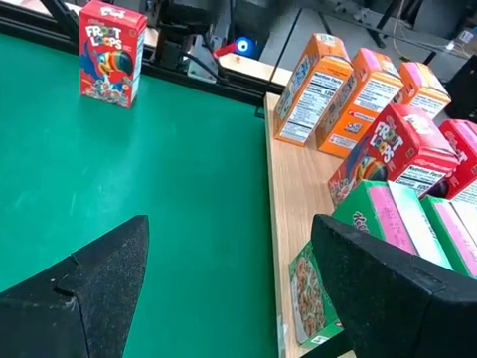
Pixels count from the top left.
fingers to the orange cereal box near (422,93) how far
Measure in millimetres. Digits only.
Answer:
363
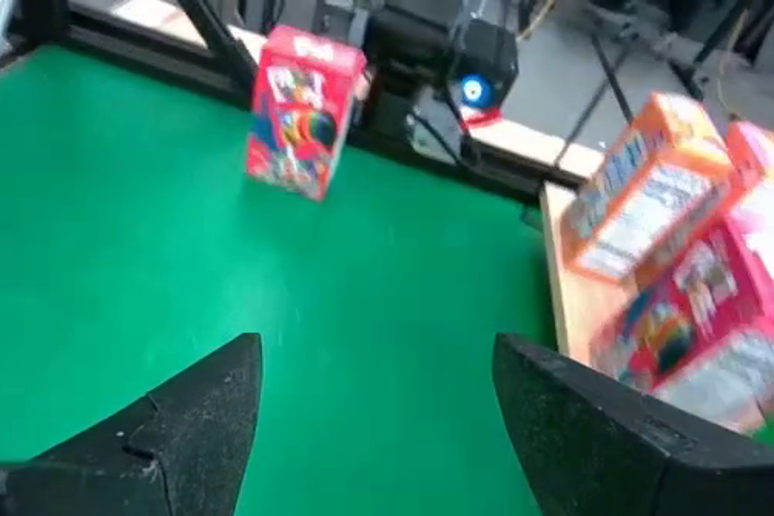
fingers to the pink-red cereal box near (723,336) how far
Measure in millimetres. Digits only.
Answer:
203
